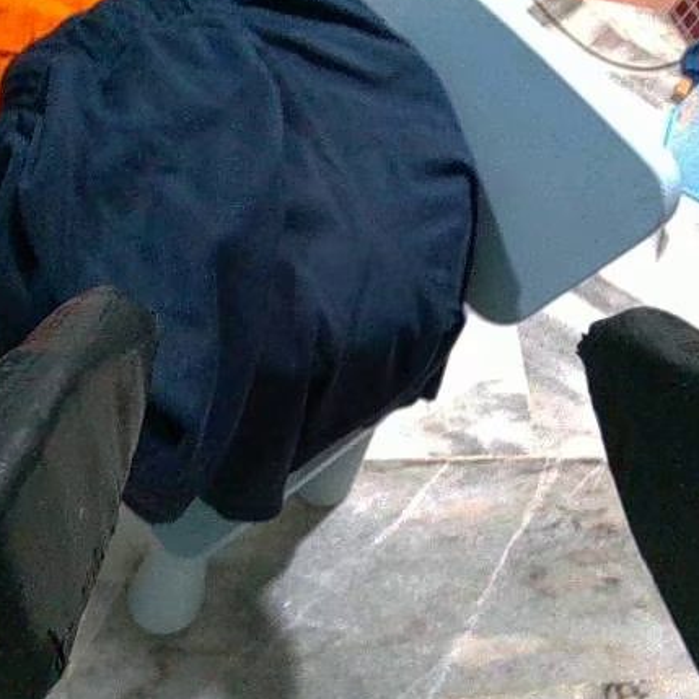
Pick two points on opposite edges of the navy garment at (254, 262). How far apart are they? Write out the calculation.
Actual size ≈ 28.9 cm
Edges: (68, 22), (375, 419)
Size in the image = √((375 - 68)² + (419 - 22)²) = 502 px
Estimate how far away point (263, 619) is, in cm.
80.3
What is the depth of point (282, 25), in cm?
43.3
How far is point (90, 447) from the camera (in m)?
0.074
